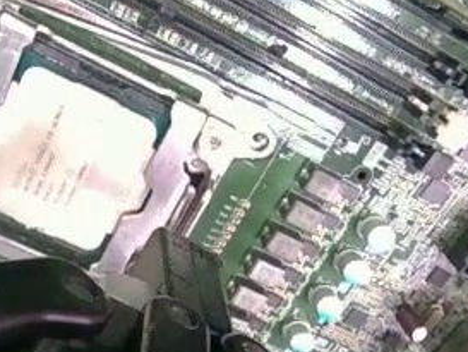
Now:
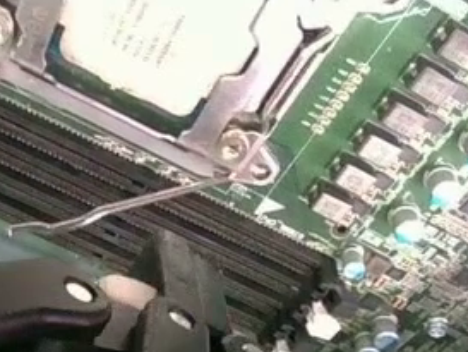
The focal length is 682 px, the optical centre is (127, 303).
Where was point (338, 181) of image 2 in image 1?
[234, 301]
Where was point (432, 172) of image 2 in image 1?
[315, 289]
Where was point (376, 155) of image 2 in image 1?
[264, 277]
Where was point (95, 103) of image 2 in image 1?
[11, 242]
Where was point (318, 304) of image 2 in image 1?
out of view
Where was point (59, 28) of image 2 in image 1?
out of view
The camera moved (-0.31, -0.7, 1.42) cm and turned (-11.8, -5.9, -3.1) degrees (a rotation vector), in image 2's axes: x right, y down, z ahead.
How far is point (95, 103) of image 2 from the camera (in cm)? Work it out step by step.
Same point in image 1: (11, 242)
Lens distortion: small
Corrected for the turn = (11, 242) rotated by (11.8, 5.9, 3.1) degrees = (87, 93)
Parallax in y = 93 - 103 = -10 px
Pixels from centre = 93 - 303 = -210 px
Depth = (focal length * move down - pixels from centre * move ahead) / parallax = (682 * (-0.7) - (-210) * 1.42) / (-10) = (-477.4 - (-298.2)) / (-10) = -179.2 / (-10) = 17.9 cm
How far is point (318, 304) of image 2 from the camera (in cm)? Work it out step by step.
Same point in image 1: out of view, so can't triangulate
Depth by eye ≈ 21.4 cm
